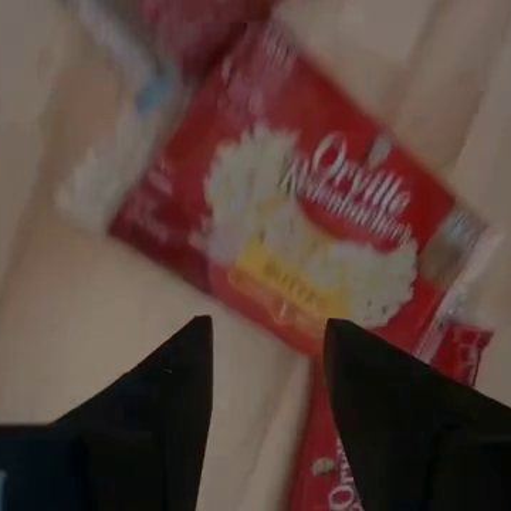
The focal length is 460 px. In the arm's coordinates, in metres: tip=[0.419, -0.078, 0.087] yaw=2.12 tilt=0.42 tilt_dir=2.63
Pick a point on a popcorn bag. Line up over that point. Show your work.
Popcorn bag: at (283, 205)
Spot straight below the gripper: (182, 279)
Error right in the image ≈ 0.045 m
Error up in the image ≈ 0.029 m
Image right, in the arm's axes = (cos(yaw), sin(yaw)) = (cos(2.12), sin(2.12)) = (-0.522, 0.853)
Image up, in the arm's axes = (-sin(yaw), cos(yaw)) = (-0.853, -0.522)
Move = error right × image right + error up × image up = 0.045 × (-0.522, 0.853) + 0.029 × (-0.853, -0.522) = (-0.048, 0.023) m
Target = tip + move = (0.419, -0.078) + (-0.048, 0.023) = (0.371, -0.055) m
Distance to move = √((-0.048)² + 0.023²) = 0.053 m
Lined up before moving (within 0.02 m)? 0.053 ≥ 0.02, so no
